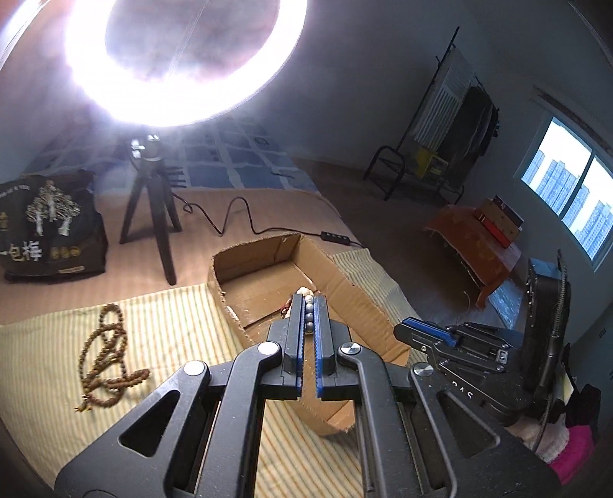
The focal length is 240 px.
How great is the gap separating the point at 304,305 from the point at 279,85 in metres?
1.65

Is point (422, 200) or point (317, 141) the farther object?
point (422, 200)

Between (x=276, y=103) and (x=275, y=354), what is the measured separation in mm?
1693

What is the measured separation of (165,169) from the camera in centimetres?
25.4

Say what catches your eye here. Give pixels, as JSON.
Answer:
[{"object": "dark printed bag", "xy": [49, 226]}]

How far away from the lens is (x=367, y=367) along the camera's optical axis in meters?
0.07

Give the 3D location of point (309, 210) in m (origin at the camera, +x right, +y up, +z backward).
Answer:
(0.007, 0.077, -0.586)

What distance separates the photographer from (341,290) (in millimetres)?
355

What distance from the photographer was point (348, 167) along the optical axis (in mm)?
2106

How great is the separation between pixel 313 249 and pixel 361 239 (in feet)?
2.98

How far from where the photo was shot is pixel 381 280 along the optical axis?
0.47m

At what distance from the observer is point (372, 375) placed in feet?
0.21

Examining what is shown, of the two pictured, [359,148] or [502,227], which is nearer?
[502,227]

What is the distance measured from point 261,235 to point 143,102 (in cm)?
32.3

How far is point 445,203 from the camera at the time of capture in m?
2.67

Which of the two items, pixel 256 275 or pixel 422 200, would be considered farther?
pixel 422 200

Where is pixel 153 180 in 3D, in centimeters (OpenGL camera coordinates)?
(-18.8, 7.5, -23.9)

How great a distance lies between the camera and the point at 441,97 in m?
1.42
